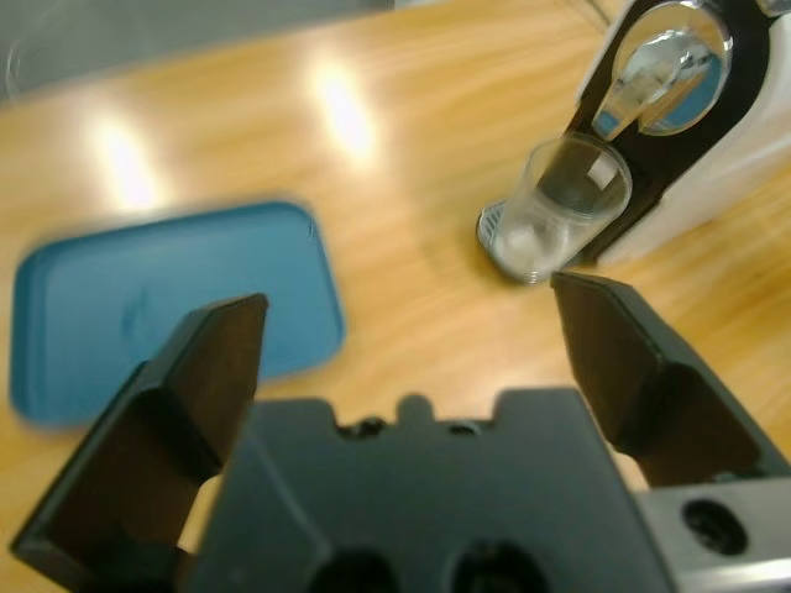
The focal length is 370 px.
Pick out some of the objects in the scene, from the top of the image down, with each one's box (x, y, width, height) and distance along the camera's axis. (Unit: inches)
1. clear glass cup: [487, 133, 145, 150], 11.5 in
2. blue tray: [11, 201, 334, 226], 11.3 in

